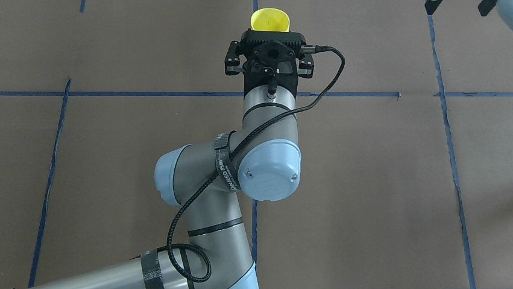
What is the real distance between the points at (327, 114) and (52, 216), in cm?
57.4
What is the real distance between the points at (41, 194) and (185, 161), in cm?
43.6
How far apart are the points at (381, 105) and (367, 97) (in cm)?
3.5
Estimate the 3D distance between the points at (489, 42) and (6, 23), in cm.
108.8
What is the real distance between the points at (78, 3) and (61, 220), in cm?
50.7
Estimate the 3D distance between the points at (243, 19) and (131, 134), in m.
0.36
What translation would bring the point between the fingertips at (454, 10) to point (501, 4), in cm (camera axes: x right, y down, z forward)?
-4.4, 5.9, -20.6
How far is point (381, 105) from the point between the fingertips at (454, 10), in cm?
27.7
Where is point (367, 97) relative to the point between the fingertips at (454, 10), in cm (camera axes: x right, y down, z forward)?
-7.4, 10.6, 24.9
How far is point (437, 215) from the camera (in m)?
0.81
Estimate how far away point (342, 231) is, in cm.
79.6
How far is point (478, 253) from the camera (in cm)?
78.7
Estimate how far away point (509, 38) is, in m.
0.95
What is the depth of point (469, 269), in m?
0.77
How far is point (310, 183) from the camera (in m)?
0.83
